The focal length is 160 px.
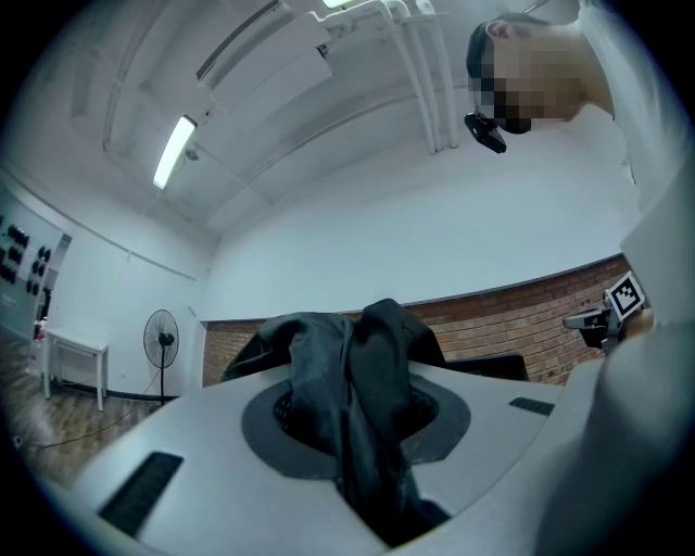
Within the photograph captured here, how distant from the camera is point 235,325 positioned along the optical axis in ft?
5.866

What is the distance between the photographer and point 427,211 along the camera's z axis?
1064mm

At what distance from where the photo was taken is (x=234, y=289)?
1.804 m

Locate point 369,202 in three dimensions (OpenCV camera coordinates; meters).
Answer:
(0.186, -0.641, 1.319)

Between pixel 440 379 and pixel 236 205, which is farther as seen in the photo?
pixel 236 205

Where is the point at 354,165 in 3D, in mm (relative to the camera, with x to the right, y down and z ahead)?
(74, -1248, 1616)

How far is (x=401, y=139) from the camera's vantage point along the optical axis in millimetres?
1380

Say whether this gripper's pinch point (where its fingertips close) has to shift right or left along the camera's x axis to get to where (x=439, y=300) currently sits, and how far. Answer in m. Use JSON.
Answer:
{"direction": "right", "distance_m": 0.522}

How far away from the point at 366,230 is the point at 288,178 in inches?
53.15

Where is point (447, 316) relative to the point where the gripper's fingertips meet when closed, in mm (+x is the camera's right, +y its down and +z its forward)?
(604, 186, 790)

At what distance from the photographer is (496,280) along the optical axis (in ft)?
2.403

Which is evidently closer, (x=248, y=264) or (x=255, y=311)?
(x=255, y=311)

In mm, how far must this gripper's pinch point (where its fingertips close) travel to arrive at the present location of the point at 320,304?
1100

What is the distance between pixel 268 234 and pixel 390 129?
177.4cm

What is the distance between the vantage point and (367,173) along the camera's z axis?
147.3 centimetres

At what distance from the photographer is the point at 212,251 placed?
2415 mm

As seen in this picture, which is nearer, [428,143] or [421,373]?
[421,373]

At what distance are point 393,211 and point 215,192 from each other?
236.0cm

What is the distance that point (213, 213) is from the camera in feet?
6.805

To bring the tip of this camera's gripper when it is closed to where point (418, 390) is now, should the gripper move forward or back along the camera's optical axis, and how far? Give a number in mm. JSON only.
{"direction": "back", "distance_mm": 40}

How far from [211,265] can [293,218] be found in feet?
6.435

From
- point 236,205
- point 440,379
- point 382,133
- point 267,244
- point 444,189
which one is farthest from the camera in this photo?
point 236,205

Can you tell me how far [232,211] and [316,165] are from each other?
1.492 metres

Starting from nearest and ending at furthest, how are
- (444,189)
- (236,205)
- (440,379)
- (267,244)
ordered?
(440,379), (444,189), (267,244), (236,205)

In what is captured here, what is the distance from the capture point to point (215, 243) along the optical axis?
97.68 inches

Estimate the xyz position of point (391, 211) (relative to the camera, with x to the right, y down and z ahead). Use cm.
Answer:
(33.7, -51.4, 119.4)

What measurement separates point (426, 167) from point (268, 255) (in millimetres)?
1776
